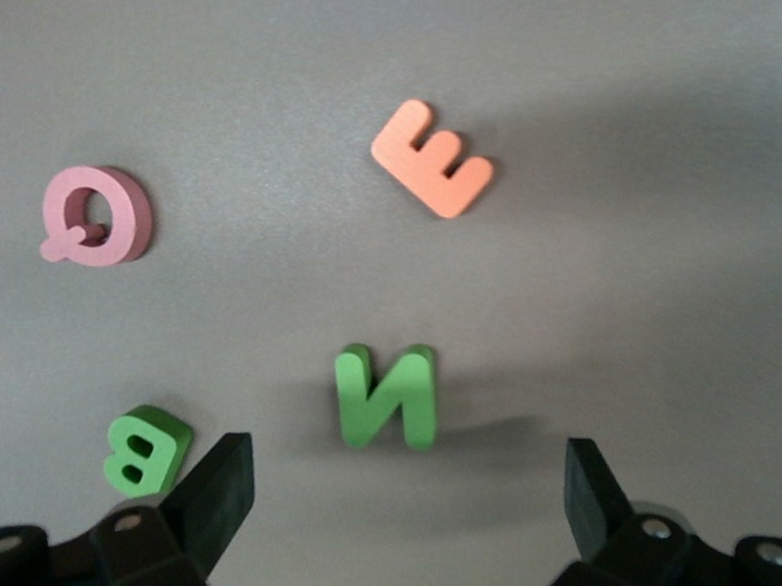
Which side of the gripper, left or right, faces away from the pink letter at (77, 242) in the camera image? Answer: Right.
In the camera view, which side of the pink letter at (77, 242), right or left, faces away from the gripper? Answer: Left.
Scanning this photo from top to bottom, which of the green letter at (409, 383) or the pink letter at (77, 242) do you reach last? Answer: The green letter.
